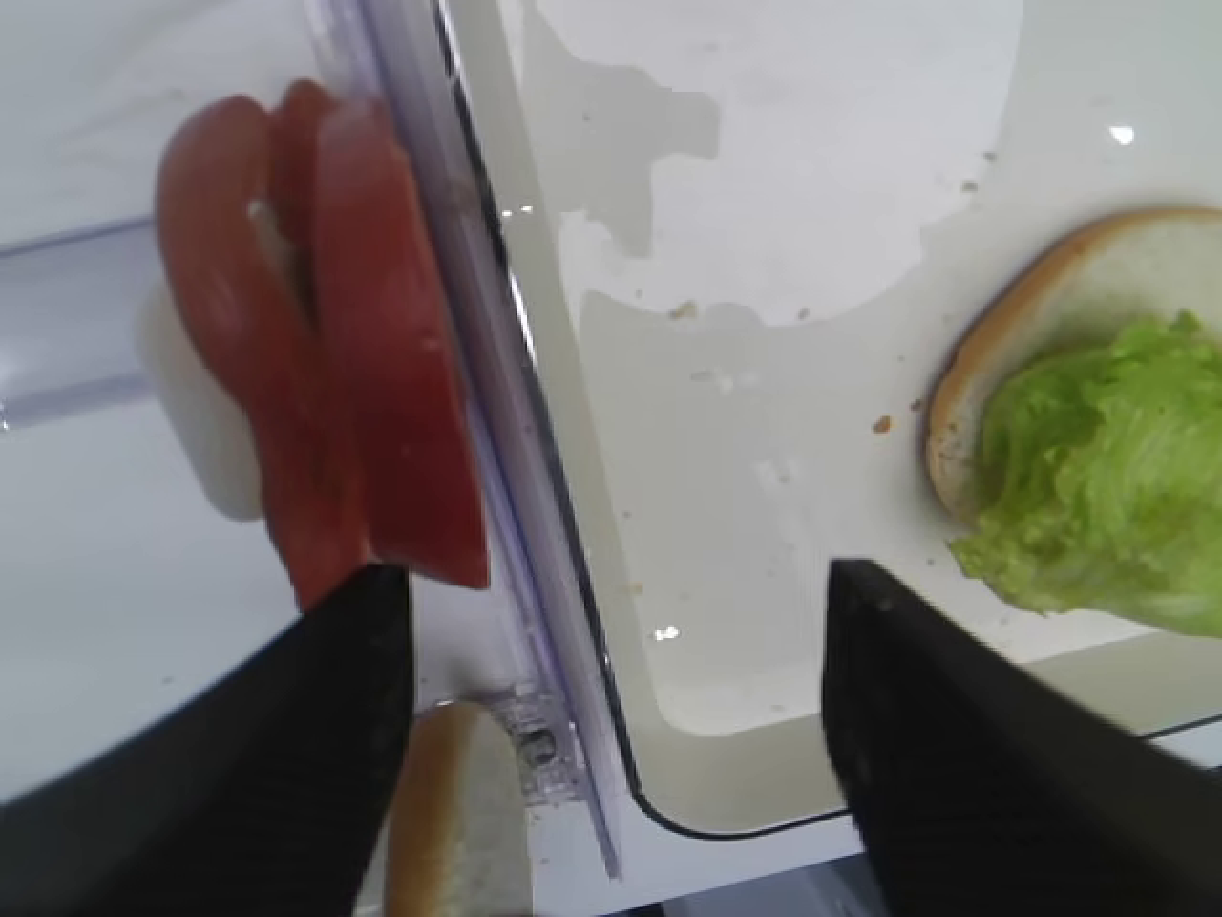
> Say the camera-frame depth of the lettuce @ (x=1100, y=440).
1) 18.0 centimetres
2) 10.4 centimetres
1)
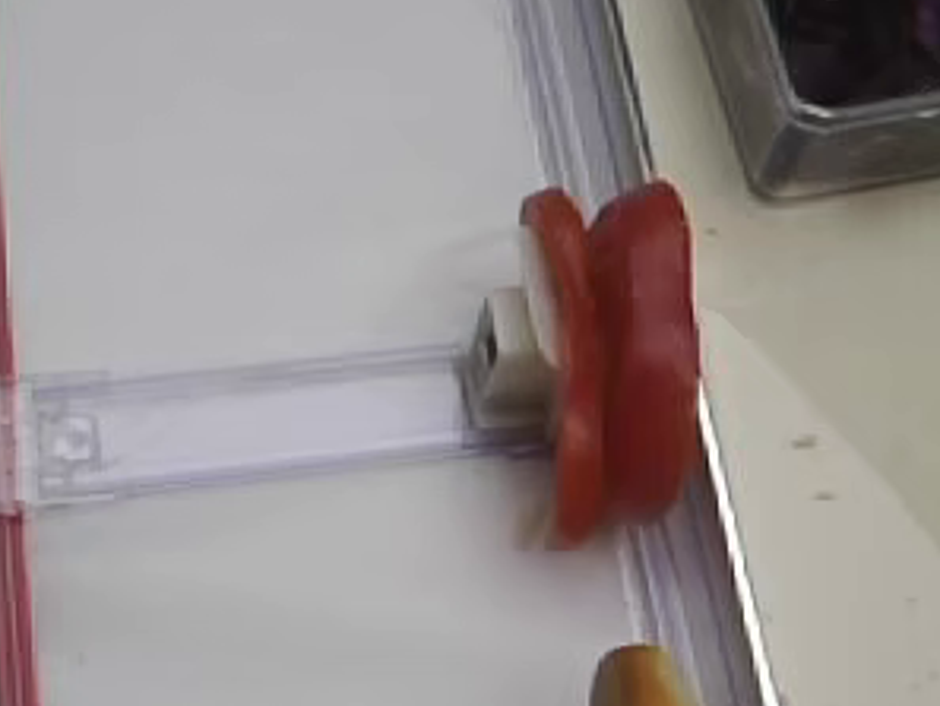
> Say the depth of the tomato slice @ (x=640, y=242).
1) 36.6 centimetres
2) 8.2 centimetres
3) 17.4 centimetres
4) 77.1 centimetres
1)
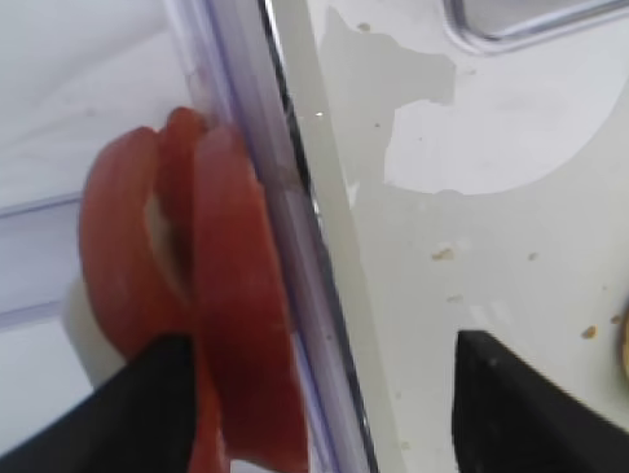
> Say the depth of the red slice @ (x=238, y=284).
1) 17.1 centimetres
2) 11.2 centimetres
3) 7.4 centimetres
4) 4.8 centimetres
2)
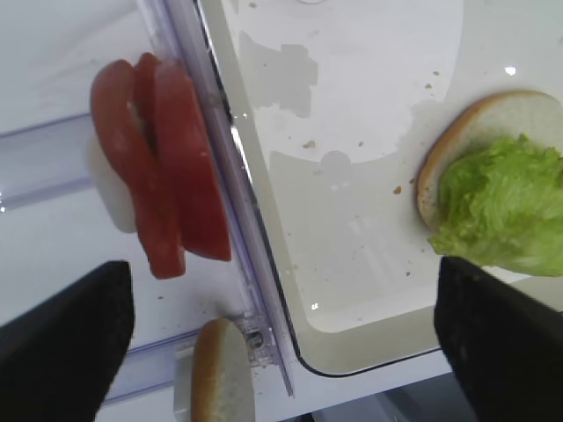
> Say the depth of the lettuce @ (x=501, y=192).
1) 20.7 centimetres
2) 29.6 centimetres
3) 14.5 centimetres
1)
